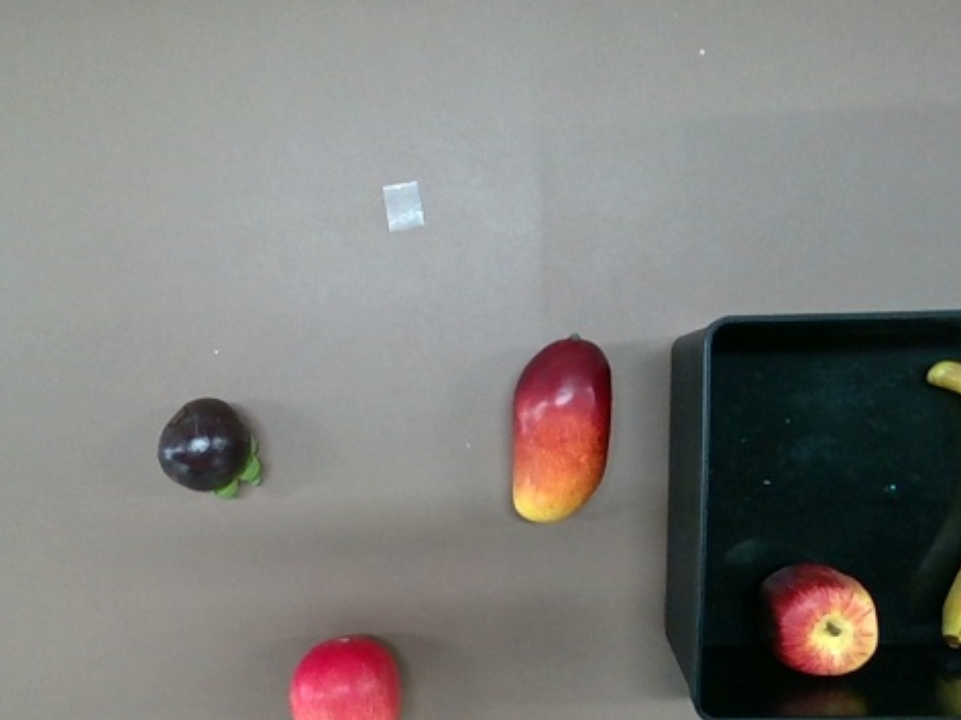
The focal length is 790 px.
- the dark eggplant breadth: 6 centimetres.
- the red apple at column 819, row 615 to the dark eggplant at column 208, row 442 straight line: 40 centimetres.
